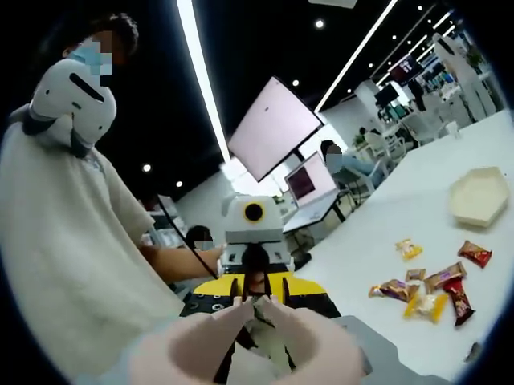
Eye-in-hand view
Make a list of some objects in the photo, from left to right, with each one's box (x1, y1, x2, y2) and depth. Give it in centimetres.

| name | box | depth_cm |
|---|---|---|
| large white display screen | [228, 78, 323, 181] | 81.1 |
| silver laptop | [284, 152, 339, 232] | 94.5 |
| white chair | [365, 132, 414, 165] | 204.8 |
| black computer monitor | [375, 84, 398, 107] | 228.5 |

